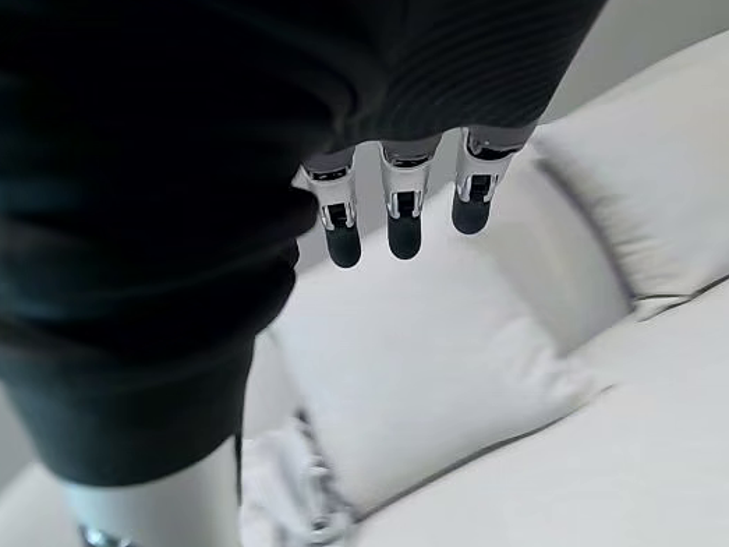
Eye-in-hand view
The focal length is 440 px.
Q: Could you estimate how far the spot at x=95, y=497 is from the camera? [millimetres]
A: Approx. 58 millimetres.
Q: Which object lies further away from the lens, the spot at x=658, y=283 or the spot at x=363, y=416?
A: The spot at x=658, y=283.
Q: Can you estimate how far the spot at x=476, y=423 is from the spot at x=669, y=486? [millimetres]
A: Approx. 211 millimetres.
